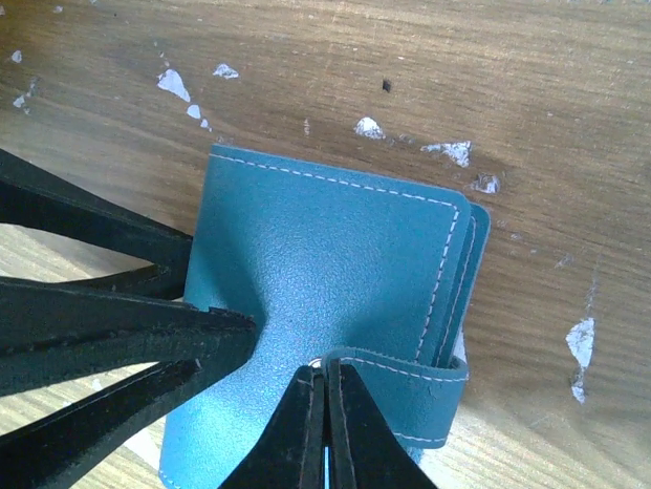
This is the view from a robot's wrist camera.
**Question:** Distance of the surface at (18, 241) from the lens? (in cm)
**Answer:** 15.7

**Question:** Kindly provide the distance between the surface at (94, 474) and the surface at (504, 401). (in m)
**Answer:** 0.153

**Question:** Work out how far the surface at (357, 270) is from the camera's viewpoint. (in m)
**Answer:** 0.099

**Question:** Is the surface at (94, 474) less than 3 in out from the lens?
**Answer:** No

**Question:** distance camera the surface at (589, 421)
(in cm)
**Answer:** 10.8

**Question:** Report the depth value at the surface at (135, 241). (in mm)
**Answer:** 112

